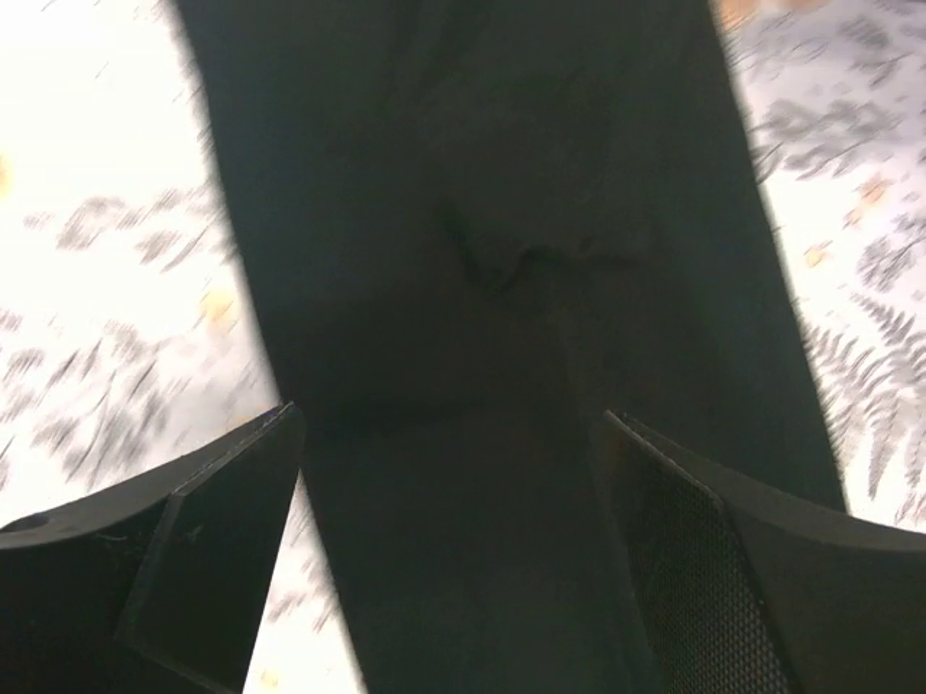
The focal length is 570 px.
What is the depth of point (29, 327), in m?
0.229
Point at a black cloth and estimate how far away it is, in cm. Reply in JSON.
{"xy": [502, 232], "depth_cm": 23.1}
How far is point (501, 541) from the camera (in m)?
0.247
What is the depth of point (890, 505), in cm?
26.9
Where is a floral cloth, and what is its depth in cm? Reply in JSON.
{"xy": [133, 360], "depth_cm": 23.3}
